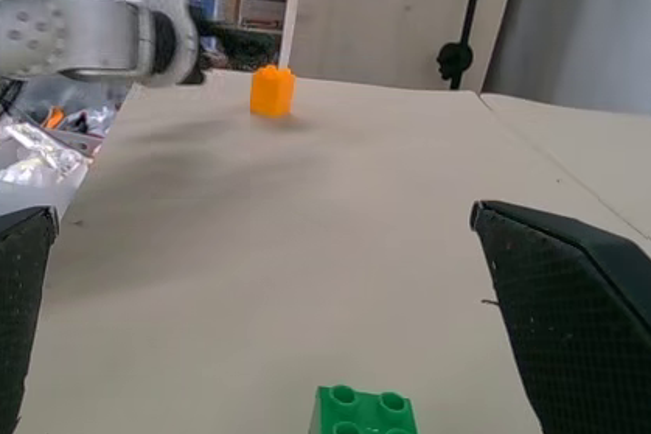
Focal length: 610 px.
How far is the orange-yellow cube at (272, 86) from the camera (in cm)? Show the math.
Real size ≈ 4.5 cm
Edges: (268, 115), (276, 68)
Size in pixels = √((276 − 268)² + (115 − 68)²) = 48 px
Distance = focal length × real size ÷ size in pixels = 610 × 4.5 ÷ 48 = 57.2 cm
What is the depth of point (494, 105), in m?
0.712
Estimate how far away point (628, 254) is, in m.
0.074
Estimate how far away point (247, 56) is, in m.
0.518
